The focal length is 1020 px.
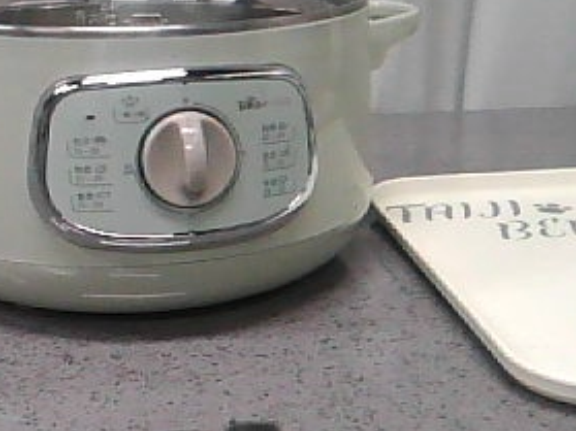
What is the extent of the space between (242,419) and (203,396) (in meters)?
0.02

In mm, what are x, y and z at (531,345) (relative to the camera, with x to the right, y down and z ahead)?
(100, 54, 430)

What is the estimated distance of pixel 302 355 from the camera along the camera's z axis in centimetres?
43.3

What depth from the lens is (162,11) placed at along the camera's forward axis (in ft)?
1.99

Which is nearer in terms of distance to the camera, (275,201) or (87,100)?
(87,100)

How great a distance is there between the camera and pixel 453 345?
0.45 metres

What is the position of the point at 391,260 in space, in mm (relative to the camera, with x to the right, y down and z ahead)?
(53, 24, 537)

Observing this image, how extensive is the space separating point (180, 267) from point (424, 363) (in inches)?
4.28

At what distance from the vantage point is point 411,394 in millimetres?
403

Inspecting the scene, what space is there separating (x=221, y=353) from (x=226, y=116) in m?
0.10

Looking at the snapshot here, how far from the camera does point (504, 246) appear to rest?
54.8 cm

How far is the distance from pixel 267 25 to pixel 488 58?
19.25 inches

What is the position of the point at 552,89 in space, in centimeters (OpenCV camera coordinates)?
(22.2, -10.6, 89.2)

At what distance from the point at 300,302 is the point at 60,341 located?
115 millimetres

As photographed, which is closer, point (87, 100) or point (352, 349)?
point (87, 100)

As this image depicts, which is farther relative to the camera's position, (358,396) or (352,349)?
(352,349)

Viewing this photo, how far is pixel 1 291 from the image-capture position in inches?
17.47

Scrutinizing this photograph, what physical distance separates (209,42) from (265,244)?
91mm

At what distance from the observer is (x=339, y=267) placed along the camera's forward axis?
52.9cm

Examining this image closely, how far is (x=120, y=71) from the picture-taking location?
40.2cm

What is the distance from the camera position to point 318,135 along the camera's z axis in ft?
1.49
